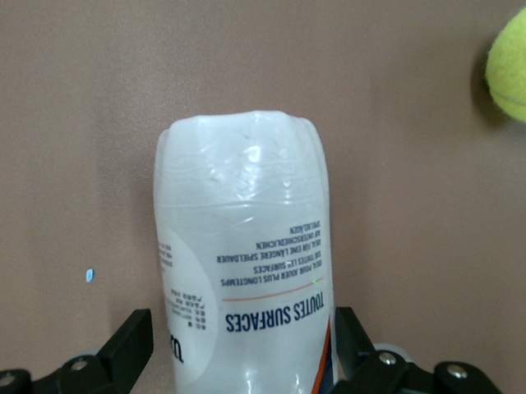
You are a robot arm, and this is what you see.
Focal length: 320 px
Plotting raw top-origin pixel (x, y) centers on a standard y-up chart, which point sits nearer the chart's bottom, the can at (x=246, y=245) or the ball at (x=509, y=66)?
The ball.
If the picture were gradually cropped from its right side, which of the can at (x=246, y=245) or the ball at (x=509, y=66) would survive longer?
The can.
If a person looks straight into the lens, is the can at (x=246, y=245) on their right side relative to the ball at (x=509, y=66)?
Yes.
